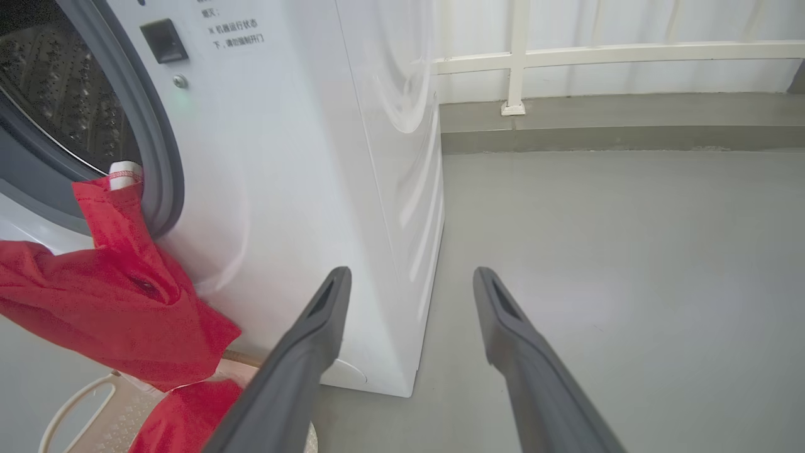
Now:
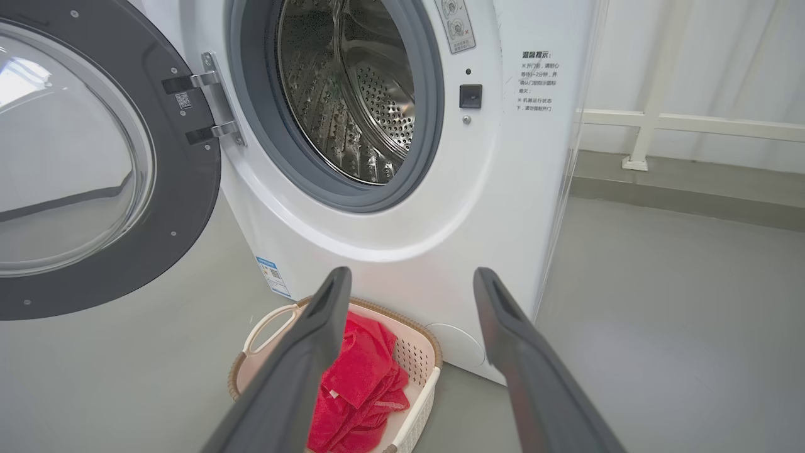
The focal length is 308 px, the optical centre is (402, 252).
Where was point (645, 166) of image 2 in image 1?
[523, 109]
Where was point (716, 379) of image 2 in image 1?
[613, 322]
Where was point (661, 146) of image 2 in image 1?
[536, 86]
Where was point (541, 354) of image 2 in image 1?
on the gripper
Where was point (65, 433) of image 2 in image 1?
out of view
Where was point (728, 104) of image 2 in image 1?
[589, 31]
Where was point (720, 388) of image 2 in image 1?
[618, 331]
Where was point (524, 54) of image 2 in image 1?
out of view
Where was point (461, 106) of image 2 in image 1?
[161, 60]
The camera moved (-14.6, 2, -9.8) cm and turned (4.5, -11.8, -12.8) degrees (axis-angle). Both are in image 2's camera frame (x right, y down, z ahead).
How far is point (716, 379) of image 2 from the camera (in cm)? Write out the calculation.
Match in image 1: (613, 322)
Lens distortion: too large to triangulate
Depth by eye ~ 53.2 cm
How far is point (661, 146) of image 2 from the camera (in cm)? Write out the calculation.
Match in image 1: (536, 86)
Lens distortion: too large to triangulate
Depth by eye ~ 113.3 cm
